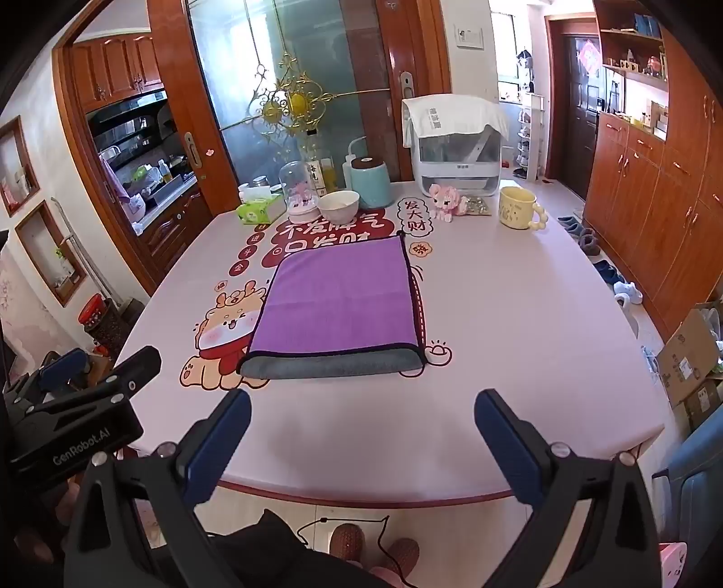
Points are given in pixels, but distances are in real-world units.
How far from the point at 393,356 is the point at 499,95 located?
866 millimetres

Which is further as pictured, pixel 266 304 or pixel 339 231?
pixel 339 231

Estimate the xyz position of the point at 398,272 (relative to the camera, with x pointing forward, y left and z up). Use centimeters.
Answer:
(52.7, -7.0, 7.5)

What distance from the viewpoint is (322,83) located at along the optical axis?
64.3 cm

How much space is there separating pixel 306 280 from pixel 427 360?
29.7 cm

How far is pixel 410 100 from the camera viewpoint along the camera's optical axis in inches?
22.47

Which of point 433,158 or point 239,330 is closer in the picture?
point 239,330

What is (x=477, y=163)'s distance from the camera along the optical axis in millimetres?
629

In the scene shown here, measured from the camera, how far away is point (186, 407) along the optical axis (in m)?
0.38

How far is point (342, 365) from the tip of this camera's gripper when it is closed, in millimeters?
271

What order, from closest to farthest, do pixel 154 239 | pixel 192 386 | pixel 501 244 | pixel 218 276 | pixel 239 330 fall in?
pixel 192 386
pixel 239 330
pixel 501 244
pixel 218 276
pixel 154 239

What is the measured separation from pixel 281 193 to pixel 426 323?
67.0 centimetres

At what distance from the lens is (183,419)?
1.210ft

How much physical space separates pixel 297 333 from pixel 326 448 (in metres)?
0.20

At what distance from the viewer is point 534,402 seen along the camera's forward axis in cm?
31.2

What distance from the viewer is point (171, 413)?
1.240ft

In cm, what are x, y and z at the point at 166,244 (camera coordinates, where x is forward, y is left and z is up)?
(142.0, 126.4, 42.6)

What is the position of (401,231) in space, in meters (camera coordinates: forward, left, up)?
(0.628, -0.091, 0.186)

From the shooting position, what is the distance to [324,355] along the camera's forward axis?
16.30 inches

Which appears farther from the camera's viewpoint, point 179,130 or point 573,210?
point 573,210

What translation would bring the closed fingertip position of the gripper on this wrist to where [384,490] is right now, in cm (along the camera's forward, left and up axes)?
(14.8, -2.5, -17.5)

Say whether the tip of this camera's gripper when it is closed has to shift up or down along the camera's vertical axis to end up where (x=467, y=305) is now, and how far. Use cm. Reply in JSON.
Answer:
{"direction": "up", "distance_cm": 4.5}

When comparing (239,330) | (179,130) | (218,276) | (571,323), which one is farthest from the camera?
(179,130)

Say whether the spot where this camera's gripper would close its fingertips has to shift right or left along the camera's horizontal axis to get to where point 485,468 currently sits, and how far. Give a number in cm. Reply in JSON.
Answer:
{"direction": "right", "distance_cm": 14.8}

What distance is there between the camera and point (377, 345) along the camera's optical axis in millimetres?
417

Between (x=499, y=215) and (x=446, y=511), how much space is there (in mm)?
981

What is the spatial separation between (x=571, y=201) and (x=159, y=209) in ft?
11.87
